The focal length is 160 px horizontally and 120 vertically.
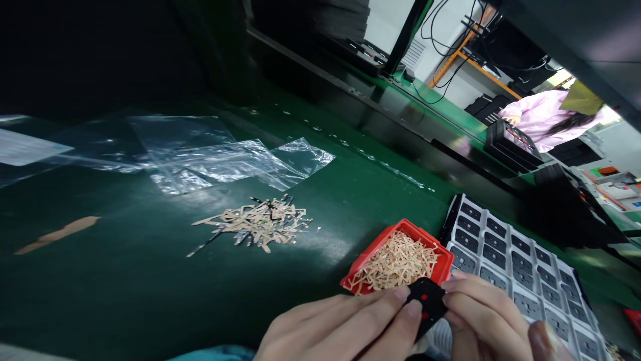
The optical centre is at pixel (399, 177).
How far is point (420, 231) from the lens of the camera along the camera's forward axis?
0.861 ft

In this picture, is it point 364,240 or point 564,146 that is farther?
point 564,146

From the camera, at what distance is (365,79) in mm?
740

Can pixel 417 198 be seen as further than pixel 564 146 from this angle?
No

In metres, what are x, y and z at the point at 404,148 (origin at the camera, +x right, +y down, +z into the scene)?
(0.033, -0.248, 1.007)

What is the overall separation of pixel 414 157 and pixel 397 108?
0.382 meters

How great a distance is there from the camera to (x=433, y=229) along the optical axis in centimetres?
35.2

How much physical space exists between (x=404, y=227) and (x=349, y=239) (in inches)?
3.93

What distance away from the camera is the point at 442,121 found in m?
0.846

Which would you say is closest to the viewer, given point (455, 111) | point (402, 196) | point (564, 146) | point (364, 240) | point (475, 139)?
point (364, 240)

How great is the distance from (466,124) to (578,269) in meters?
0.940

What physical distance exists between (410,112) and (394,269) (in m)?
0.885

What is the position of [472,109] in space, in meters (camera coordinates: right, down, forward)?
(1.184, -1.468, 2.552)

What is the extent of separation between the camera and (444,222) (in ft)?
1.234

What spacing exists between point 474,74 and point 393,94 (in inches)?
79.06

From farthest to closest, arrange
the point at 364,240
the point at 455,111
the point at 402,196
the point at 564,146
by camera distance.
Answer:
the point at 564,146, the point at 455,111, the point at 402,196, the point at 364,240

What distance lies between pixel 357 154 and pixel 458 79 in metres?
2.693

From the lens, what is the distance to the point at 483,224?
16.62 inches

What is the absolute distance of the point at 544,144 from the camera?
3.360 ft

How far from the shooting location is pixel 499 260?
0.373 metres

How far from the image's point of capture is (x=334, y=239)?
0.824ft

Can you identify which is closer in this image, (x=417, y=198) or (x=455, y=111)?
(x=417, y=198)

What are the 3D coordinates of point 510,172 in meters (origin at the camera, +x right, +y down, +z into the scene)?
(0.636, -0.047, 0.906)
